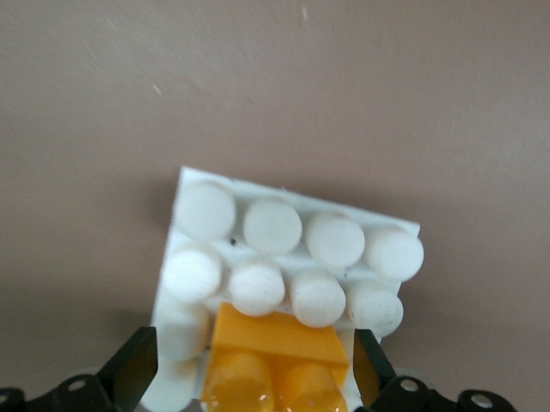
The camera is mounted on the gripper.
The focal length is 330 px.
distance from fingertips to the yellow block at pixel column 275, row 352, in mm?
roughly 21 mm
